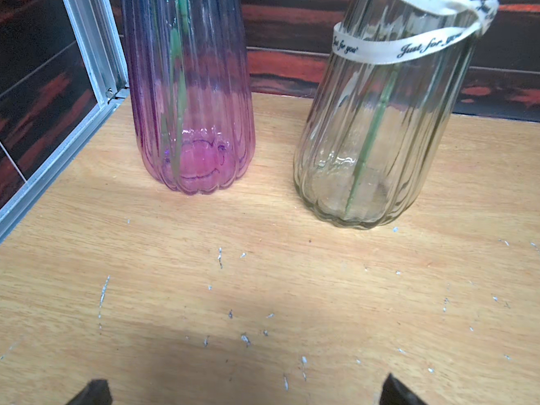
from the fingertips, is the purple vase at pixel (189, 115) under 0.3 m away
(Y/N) Y.
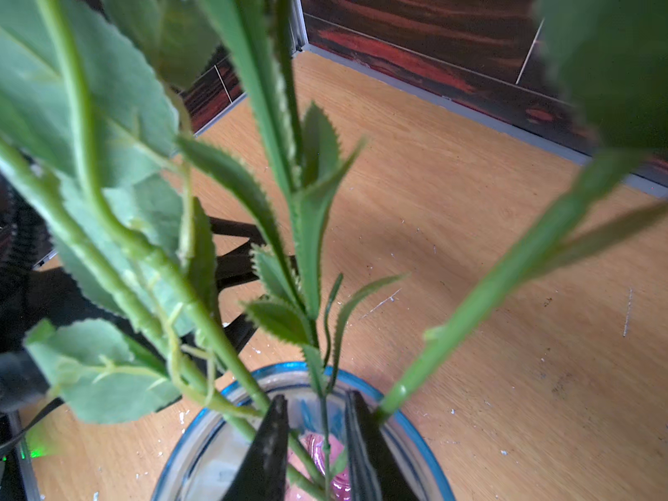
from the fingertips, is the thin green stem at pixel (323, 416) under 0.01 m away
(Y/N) N.
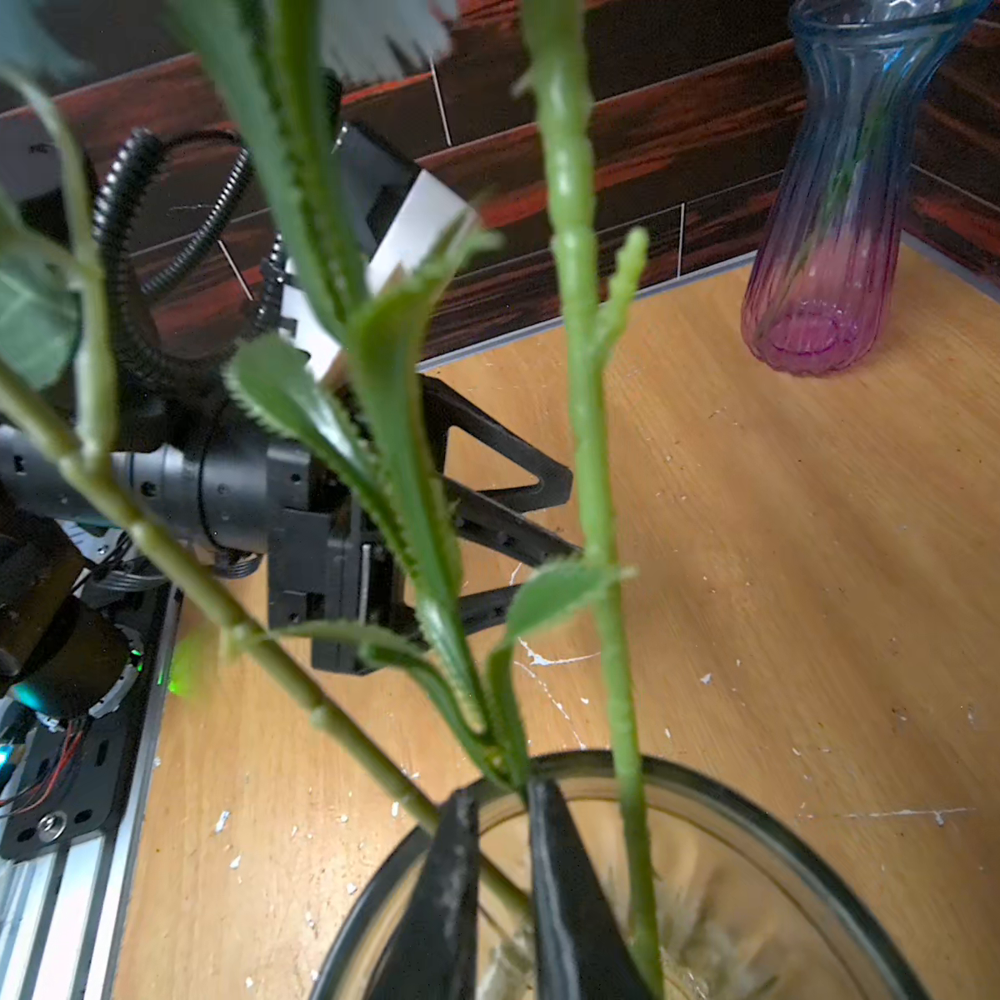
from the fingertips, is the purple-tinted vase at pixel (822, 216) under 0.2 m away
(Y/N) N.
